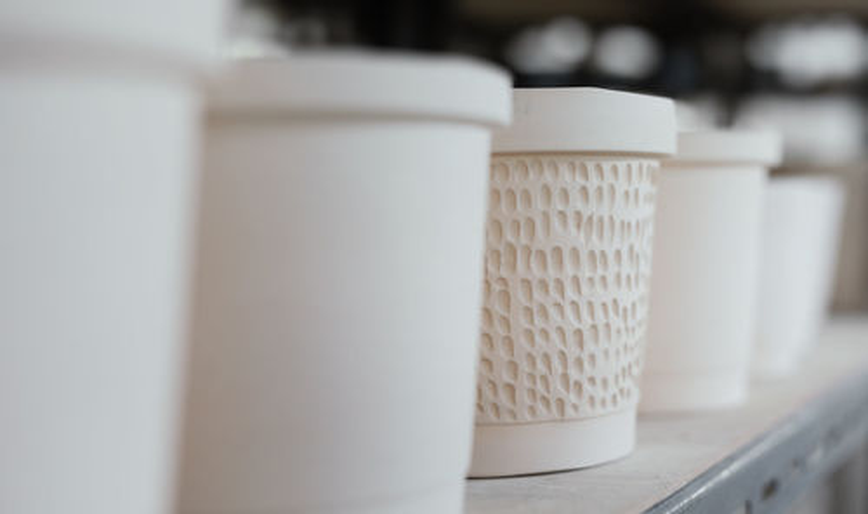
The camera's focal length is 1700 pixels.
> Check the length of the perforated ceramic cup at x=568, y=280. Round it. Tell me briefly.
That's around 11 centimetres.
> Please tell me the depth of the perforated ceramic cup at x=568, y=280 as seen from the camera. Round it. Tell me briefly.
Its depth is about 49 centimetres.
